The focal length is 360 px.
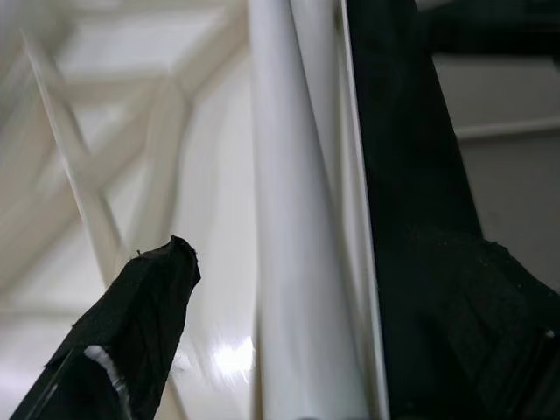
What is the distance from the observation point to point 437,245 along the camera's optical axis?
9.3 cm

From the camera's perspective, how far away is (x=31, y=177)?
22.6cm

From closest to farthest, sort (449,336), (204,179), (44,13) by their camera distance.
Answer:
(449,336) < (204,179) < (44,13)

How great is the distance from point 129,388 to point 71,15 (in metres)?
0.36

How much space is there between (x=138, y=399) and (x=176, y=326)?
21 millimetres

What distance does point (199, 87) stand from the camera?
0.23 meters

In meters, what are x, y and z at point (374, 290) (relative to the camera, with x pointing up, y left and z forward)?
(-0.032, -0.035, 0.140)

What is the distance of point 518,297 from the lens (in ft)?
0.22

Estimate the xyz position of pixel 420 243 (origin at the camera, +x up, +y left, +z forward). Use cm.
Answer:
(-0.9, -3.8, 10.0)

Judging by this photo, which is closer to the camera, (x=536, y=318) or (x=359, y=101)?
(x=536, y=318)

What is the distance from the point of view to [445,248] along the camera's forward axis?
0.09 m

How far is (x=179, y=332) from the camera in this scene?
0.296 feet

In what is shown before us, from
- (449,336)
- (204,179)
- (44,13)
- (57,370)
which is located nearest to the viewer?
(57,370)

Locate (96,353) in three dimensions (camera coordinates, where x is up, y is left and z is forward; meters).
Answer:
(-0.024, 0.031, 0.059)

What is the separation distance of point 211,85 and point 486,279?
0.20 metres

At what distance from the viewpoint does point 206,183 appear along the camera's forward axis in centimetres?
19.5

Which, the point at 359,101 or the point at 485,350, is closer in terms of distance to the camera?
the point at 485,350

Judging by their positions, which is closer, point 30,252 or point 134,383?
point 134,383

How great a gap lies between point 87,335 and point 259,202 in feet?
0.31

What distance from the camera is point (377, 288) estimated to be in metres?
0.14

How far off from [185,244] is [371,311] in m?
0.07

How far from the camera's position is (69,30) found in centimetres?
31.3

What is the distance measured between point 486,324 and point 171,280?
7.1cm
